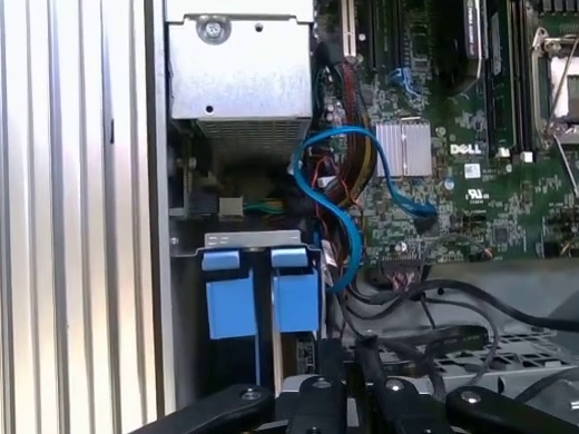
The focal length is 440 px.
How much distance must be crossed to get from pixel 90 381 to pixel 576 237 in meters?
0.409

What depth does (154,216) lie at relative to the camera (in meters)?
0.194

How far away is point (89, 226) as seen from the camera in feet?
1.152

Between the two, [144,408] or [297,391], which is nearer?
[297,391]

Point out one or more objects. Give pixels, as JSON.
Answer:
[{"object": "blue cable", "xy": [344, 219]}]

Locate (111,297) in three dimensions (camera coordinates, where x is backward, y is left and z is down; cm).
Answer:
(-35.0, 13.9, 6.3)

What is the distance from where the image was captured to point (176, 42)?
19.4 cm

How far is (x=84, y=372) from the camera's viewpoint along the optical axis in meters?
0.345

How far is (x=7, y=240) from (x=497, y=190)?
38.8cm

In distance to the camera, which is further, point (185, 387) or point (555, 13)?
point (555, 13)

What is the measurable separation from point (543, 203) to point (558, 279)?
7.0 centimetres

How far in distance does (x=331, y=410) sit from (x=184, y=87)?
150mm

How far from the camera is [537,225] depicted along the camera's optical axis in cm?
35.6

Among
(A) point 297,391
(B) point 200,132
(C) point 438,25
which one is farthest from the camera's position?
(C) point 438,25

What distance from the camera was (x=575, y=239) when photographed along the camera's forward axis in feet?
1.162

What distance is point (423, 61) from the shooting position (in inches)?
13.74

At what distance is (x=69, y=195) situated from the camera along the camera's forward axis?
0.351 metres

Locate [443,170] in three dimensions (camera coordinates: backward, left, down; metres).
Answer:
(-0.345, -0.123, -0.037)
